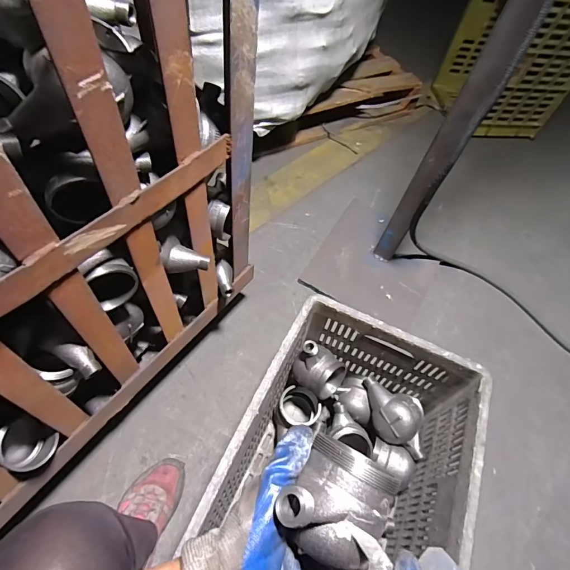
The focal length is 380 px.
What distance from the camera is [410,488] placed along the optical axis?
0.683 metres

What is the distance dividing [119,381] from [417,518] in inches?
20.95

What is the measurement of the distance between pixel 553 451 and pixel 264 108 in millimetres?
1051

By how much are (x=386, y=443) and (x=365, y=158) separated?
0.924 meters

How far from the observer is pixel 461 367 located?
61.4 cm

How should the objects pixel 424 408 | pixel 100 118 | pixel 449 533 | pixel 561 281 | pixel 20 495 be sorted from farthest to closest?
pixel 561 281, pixel 424 408, pixel 20 495, pixel 449 533, pixel 100 118

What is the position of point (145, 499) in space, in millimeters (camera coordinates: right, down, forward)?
(-235, 361, 641)

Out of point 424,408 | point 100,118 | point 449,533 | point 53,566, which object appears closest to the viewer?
point 53,566

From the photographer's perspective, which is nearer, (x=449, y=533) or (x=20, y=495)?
(x=449, y=533)

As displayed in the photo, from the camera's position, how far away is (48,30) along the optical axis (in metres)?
0.272

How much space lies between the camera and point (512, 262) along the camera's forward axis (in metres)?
1.107

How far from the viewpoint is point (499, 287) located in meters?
1.052

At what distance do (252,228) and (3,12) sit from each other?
2.399 ft

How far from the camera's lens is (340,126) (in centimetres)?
133.7

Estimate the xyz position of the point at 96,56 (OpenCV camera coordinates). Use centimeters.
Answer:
(-15.4, -18.7, 31.1)

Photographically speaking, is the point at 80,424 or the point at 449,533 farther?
the point at 80,424

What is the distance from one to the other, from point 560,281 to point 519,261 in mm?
114

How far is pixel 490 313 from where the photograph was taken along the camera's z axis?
0.998 meters

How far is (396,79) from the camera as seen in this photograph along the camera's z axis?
1351 millimetres

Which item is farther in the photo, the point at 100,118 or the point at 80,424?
the point at 80,424

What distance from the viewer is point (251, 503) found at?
28.4 cm

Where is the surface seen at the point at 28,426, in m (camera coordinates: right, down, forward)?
(-0.394, 0.218, 0.585)

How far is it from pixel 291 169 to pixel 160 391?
791mm
